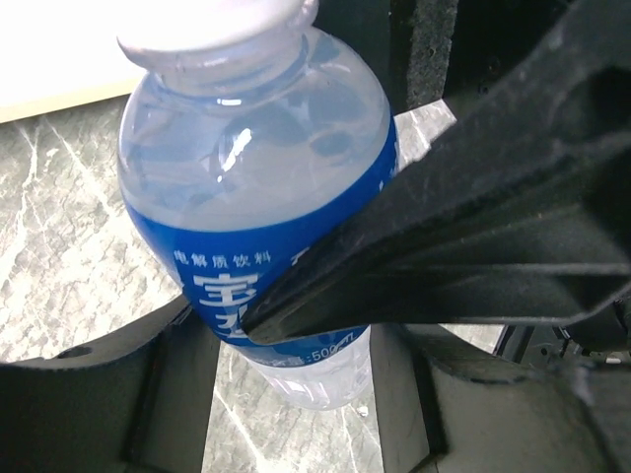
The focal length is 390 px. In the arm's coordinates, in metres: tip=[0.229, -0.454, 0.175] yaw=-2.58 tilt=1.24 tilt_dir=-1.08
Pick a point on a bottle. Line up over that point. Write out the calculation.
Bottle: at (257, 142)
Where the gripper would land: (298, 284)
Error right in the image ≈ -0.022 m
Error up in the image ≈ 0.005 m
Image right, in the arm's axes = (cos(yaw), sin(yaw)) = (cos(-2.58), sin(-2.58)) = (-0.846, -0.533)
Image up, in the arm's axes = (-sin(yaw), cos(yaw)) = (0.533, -0.846)
Move = error right · image right + error up · image up = -0.022 · (-0.846, -0.533) + 0.005 · (0.533, -0.846) = (0.021, 0.007) m
Goal = tip + move = (0.229, -0.454) + (0.021, 0.007) = (0.250, -0.447) m
Distance to move = √(0.021² + 0.007²) = 0.022 m
Lined up before the move (within 0.02 m)? 0.022 ≥ 0.02, so no
